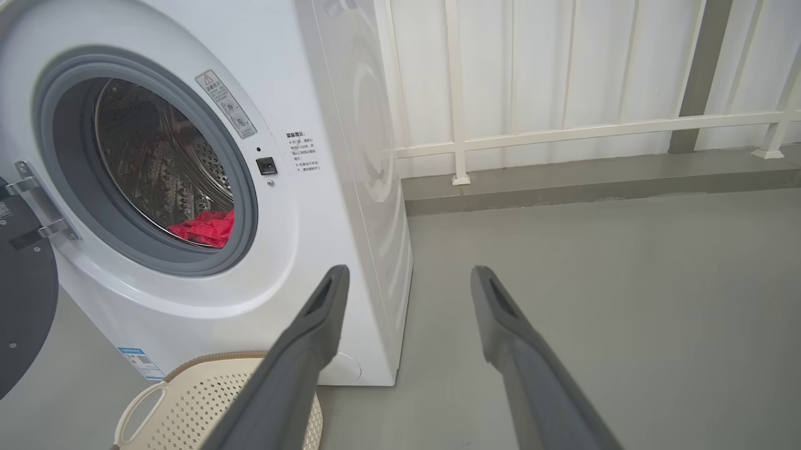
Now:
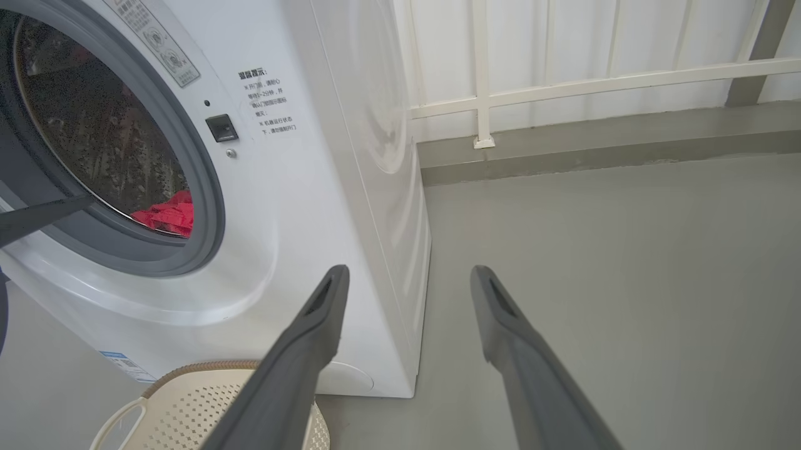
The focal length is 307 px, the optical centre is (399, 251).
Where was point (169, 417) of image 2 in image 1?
[183, 402]
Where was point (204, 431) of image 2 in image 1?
[210, 418]
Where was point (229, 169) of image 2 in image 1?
[267, 193]
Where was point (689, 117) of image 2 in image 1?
[634, 162]
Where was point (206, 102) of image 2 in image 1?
[258, 149]
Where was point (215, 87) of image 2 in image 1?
[267, 140]
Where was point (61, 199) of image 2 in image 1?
[113, 212]
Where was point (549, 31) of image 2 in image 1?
[514, 91]
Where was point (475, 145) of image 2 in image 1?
[453, 182]
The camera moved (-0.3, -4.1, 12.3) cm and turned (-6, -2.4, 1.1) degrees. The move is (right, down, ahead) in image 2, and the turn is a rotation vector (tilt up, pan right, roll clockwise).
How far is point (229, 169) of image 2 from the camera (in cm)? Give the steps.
Match in image 1: (267, 193)
Lens distortion: small
With the camera's turn undone = (267, 193) rotated by (6, 2.4, -1.1) degrees = (277, 163)
Disparity in x = 277 − 229 = 48 px
Pixels from centre = 277 − 399 = -122 px
Depth = (focal length × move right − pixels from centre × move ahead) ÷ disparity = (307 × (-0.3) − (-122) × 12.3) ÷ 48 = (-92.1 − (-1500.6)) ÷ 48 = 1408.5 ÷ 48 = 29.3 cm
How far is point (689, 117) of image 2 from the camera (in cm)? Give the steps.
Match in image 1: (634, 162)
Lens distortion: too large to triangulate
Estimated depth ≈ 98.0 cm
